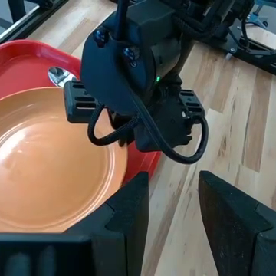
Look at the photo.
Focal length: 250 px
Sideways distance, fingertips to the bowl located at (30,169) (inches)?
Left by 7.3 inches
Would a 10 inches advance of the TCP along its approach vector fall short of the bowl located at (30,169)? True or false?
False
